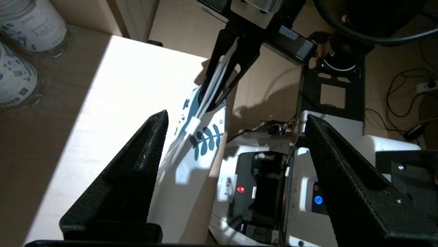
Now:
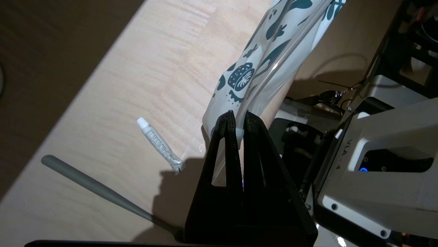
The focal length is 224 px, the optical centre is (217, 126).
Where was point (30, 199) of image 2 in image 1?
out of view
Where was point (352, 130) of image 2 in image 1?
[297, 167]
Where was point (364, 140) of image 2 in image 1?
[306, 178]
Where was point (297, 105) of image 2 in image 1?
[257, 135]
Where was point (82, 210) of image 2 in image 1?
out of view
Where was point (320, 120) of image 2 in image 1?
[280, 143]
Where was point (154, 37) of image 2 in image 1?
[86, 168]
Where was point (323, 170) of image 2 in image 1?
[284, 208]
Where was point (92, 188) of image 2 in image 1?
out of view
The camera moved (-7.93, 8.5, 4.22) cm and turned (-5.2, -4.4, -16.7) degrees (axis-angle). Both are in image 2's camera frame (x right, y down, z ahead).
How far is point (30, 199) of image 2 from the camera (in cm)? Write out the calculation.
Same point in image 1: out of view, so can't triangulate
Estimated depth ≈ 22.6 cm
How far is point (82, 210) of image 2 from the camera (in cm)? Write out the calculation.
Same point in image 1: out of view, so can't triangulate
Estimated depth ≈ 22.9 cm
